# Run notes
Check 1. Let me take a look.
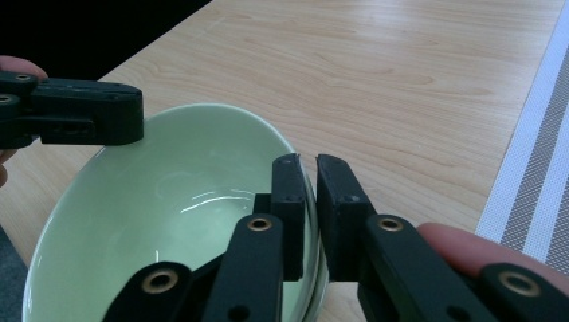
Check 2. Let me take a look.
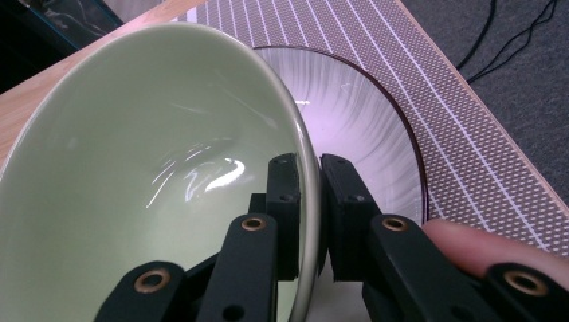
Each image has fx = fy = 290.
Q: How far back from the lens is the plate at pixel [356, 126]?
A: ~0.139 m
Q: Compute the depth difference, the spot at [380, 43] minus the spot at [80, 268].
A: ~0.027 m
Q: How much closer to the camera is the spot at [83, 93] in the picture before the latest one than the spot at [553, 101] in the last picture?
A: 0.658 m
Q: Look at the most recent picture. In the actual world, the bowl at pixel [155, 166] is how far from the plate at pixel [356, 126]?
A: ~0.121 m
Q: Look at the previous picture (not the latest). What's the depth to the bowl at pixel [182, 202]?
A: ~0.176 m
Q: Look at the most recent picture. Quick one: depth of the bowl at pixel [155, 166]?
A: ~0.178 m
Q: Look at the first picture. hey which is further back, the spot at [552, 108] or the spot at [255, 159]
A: the spot at [552, 108]
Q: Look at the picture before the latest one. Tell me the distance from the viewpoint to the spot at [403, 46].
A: ~0.327 m
